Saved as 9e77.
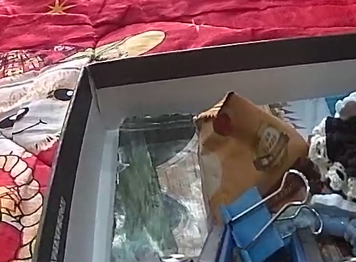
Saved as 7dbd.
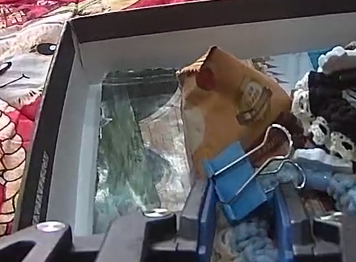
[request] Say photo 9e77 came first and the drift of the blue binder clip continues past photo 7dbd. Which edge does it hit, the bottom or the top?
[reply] the top
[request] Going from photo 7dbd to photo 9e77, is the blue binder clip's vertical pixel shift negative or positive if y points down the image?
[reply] positive
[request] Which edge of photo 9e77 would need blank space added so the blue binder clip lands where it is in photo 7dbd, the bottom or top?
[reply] bottom
